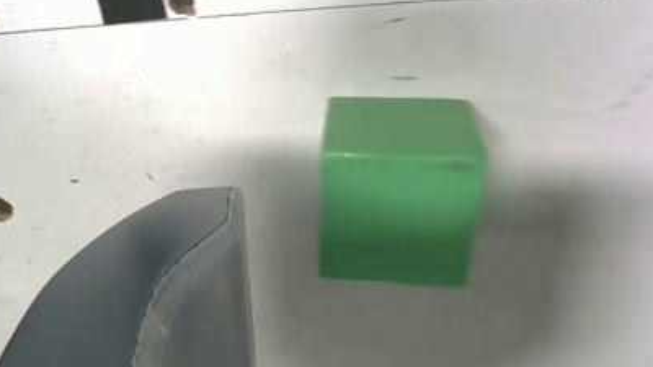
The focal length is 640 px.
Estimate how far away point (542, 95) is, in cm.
17.7
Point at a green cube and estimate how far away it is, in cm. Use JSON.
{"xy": [402, 191], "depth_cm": 15.7}
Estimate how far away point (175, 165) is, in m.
0.210
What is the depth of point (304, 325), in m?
0.236
